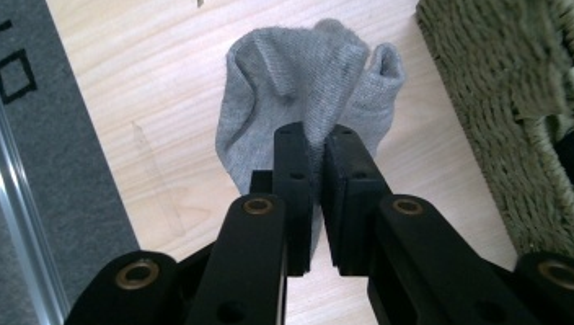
is the surface at x=278, y=41 closer than 6.5 cm to the camera
Answer in JSON. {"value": false}
Judging from the image, how far is the surface at x=522, y=244 from the surface at x=504, y=89? Answer in cm. Answer in JSON. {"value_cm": 10.7}
If you stretched a string from the surface at x=35, y=265 straight to the surface at x=490, y=120, how long would it be? Answer in cm. Answer in JSON. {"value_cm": 116.1}
By what amount is the surface at x=522, y=244 deeper than the surface at x=310, y=128? Answer in cm. Answer in JSON. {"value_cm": 9.9}
How far is the surface at x=310, y=128 located from the surface at x=278, y=41? Answer in cm. Answer in JSON. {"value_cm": 3.6}
What's the depth to the surface at x=5, y=103? Answer in cm. Answer in JSON. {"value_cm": 99.0}
